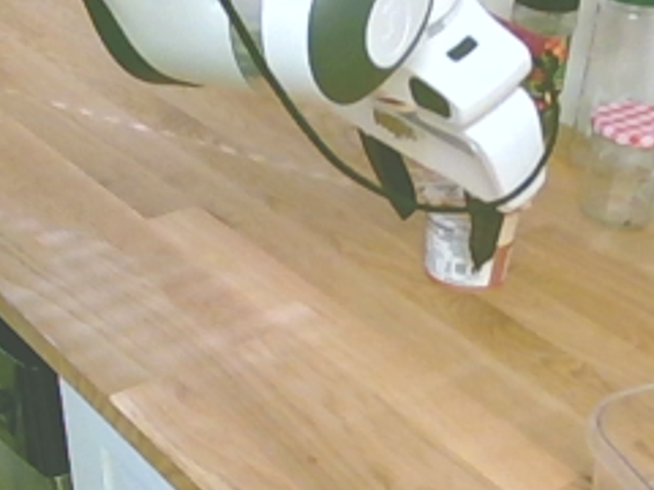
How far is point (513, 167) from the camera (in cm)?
66.8
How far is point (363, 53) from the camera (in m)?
0.542
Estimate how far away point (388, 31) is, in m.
0.553
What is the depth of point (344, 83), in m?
0.550
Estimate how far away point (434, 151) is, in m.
0.714
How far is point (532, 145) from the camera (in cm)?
67.1
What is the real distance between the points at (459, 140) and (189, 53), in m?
0.190
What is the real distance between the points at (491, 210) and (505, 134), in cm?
9.9
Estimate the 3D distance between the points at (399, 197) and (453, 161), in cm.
12.9
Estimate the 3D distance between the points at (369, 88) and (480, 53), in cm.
10.6
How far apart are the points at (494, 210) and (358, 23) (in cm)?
24.2
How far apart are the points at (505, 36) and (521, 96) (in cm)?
3.7
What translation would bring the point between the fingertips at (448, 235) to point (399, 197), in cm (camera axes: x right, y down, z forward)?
-3.8, -2.9, -0.1
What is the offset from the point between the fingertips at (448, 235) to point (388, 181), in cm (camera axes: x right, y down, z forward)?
-4.6, -3.9, -1.4
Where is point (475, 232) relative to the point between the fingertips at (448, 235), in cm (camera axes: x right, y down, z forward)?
1.8, 0.7, -6.3
